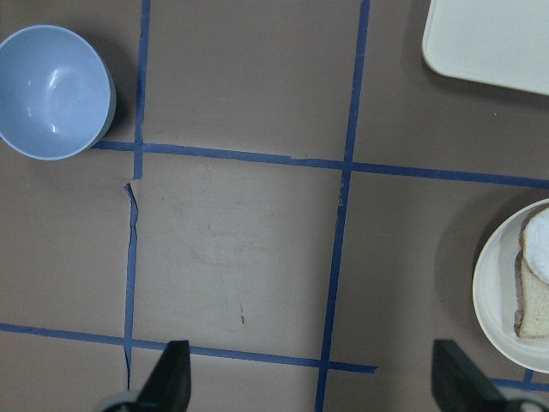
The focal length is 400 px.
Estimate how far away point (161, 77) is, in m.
0.45
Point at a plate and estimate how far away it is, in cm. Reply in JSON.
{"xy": [494, 289], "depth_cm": 45.1}
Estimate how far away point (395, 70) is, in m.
0.44
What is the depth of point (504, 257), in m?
0.45
